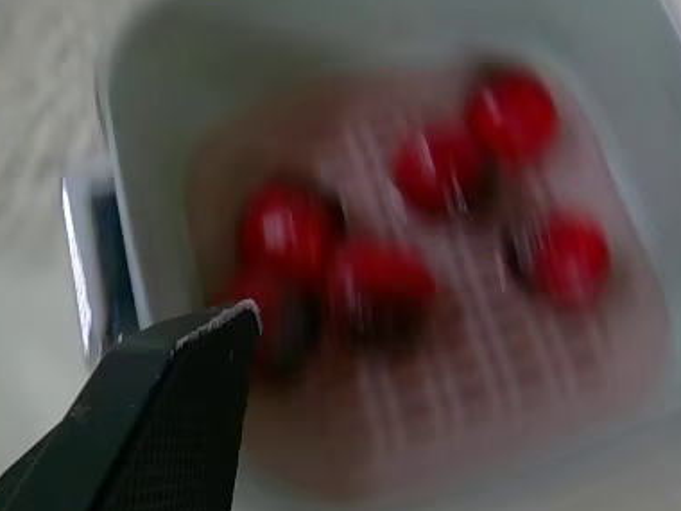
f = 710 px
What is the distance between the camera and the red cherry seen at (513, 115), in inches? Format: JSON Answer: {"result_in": 8}
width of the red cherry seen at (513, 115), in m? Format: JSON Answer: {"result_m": 0.03}
